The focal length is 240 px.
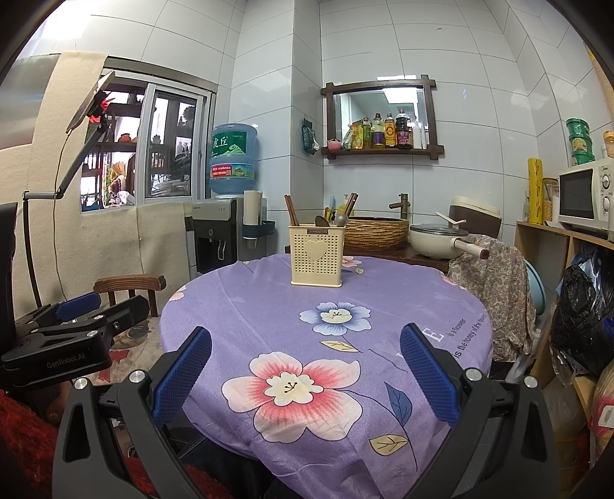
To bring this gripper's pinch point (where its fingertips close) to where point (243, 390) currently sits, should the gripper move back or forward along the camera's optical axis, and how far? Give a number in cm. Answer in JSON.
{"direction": "forward", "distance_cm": 11.1}

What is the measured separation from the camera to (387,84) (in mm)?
1118

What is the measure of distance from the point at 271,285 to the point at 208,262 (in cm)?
77.0

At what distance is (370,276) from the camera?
674 mm

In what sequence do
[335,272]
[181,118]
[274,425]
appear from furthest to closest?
[181,118] → [335,272] → [274,425]

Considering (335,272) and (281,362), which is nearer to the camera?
(281,362)

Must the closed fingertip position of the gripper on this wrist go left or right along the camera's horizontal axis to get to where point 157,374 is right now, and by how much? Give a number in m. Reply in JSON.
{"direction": "left", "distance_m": 0.059}

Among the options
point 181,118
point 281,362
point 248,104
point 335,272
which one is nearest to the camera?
point 281,362

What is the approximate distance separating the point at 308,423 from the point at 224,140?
1216 millimetres

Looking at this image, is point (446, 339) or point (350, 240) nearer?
point (446, 339)

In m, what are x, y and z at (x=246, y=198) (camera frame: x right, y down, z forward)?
(-0.284, -0.289, 1.062)

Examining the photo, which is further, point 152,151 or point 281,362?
point 152,151

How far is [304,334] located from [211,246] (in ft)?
3.222

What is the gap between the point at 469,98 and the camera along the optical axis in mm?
924

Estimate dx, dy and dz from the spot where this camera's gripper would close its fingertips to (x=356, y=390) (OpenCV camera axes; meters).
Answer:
(0.056, 0.114, 0.106)

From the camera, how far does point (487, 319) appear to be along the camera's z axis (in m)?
0.372

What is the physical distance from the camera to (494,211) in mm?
897

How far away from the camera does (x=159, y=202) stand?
1.055 meters

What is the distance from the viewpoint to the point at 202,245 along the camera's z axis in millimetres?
1209

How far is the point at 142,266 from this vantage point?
96.8 cm

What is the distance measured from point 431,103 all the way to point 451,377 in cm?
154.5

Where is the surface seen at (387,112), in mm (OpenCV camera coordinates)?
(508, -926, 1215)

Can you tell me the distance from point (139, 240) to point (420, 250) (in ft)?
4.271

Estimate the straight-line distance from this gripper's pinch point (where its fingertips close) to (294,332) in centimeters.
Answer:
26.9

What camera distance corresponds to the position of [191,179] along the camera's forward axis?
47.50 inches

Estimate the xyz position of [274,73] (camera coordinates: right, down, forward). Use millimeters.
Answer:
(-190, -1116, 1085)

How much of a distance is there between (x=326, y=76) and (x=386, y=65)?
0.447 m
